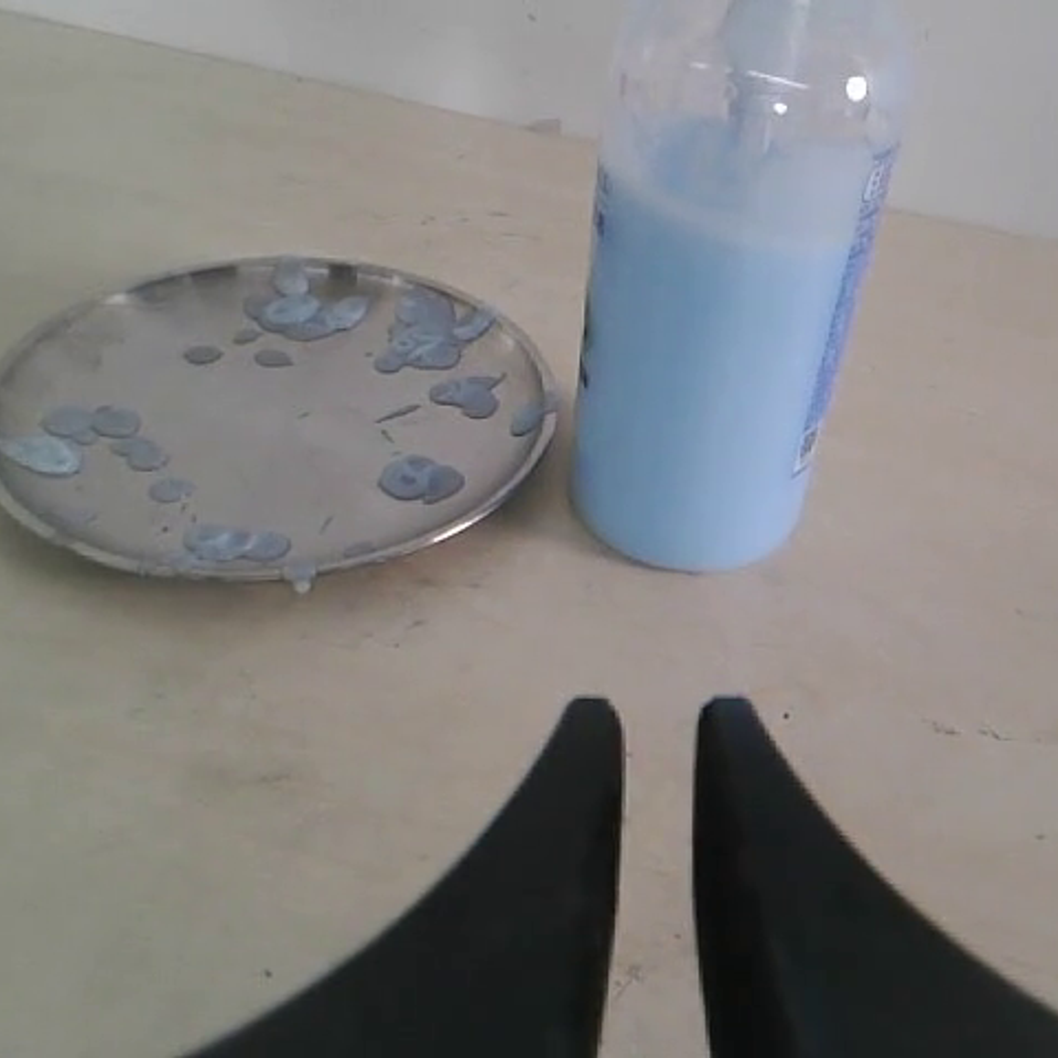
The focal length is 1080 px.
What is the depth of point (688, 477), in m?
0.354
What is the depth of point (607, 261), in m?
0.330
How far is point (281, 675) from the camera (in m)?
0.324
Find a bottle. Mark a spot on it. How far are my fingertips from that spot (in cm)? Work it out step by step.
Where the fingertips would meet: at (672, 771), depth ~ 12.0 cm
Bottle: at (752, 133), depth ~ 27.6 cm
Forward = object depth - fingertip depth = 27.6 - 12.0 = 15.6 cm
Right of the fingertips ~ 2.0 cm
Down from the fingertips ~ -12.0 cm
Total distance = sqrt(forward**2 + right**2 + down**2) = sqrt(15.6**2 + 2.0**2 + (-12.0)**2) = 19.8 cm
